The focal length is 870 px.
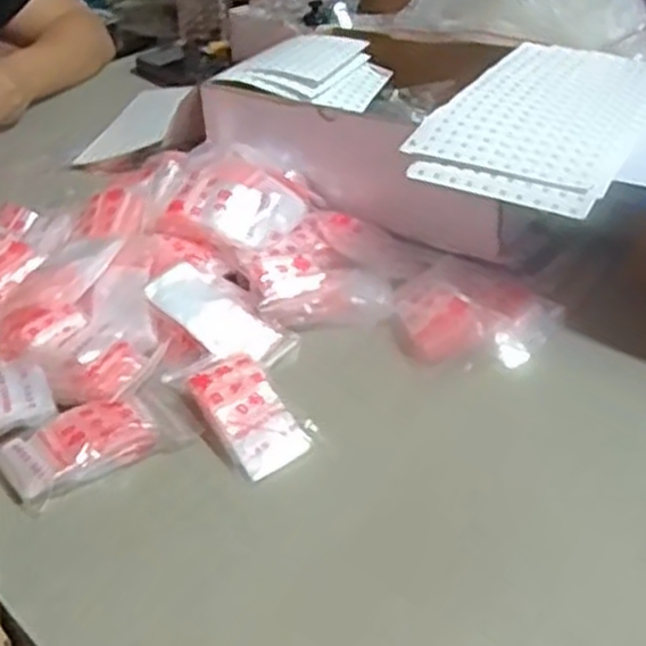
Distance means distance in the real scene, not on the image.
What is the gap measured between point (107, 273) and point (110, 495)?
0.18m

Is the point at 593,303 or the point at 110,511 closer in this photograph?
the point at 110,511

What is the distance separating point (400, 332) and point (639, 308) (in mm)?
180

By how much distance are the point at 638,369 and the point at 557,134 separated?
0.551 feet

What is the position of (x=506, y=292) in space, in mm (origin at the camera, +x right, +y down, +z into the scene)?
(129, -22, 626)

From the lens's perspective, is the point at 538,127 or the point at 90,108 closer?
the point at 538,127

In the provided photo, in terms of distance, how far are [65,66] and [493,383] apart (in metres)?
0.71

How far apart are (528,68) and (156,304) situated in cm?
35.8

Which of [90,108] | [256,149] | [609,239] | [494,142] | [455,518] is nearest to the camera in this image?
[455,518]

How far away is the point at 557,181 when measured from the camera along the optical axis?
0.57 m

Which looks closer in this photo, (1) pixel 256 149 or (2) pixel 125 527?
(2) pixel 125 527

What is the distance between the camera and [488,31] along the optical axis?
79.1 cm

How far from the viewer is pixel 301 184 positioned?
28.00 inches

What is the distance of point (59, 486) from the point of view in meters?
0.50

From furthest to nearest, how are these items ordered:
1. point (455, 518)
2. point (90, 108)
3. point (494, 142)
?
point (90, 108), point (494, 142), point (455, 518)

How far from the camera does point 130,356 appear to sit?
55.9 cm

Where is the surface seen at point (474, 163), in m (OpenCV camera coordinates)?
(0.103, -0.109, 0.598)

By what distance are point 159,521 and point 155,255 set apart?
212 mm

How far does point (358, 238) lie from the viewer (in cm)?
68.5

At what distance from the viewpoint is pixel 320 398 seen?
0.56 m

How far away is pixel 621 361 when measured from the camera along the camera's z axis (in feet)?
1.91

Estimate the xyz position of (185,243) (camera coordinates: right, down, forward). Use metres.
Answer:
(-0.103, -0.059, 0.644)

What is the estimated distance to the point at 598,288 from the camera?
25.92 inches
